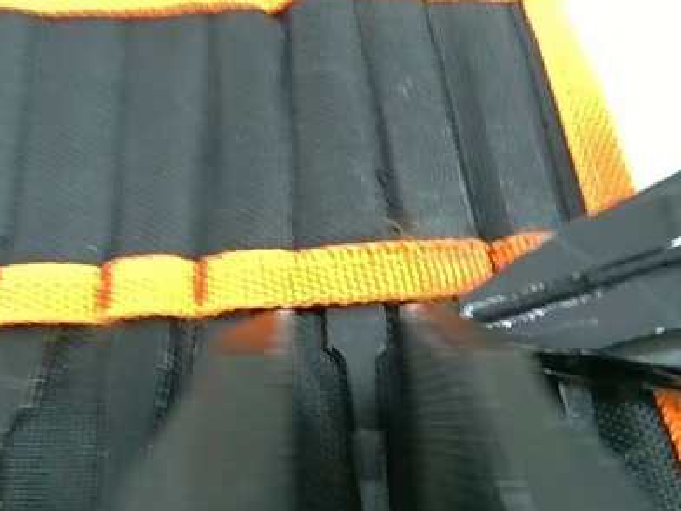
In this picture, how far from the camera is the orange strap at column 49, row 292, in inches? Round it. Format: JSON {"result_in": 4}
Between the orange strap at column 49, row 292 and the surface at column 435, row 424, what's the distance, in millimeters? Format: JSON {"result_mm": 65}
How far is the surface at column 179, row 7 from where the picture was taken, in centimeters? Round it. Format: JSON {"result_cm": 14}
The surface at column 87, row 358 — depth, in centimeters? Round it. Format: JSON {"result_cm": 9}
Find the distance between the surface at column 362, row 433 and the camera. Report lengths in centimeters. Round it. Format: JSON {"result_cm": 9}
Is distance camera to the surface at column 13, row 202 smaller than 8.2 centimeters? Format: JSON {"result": false}
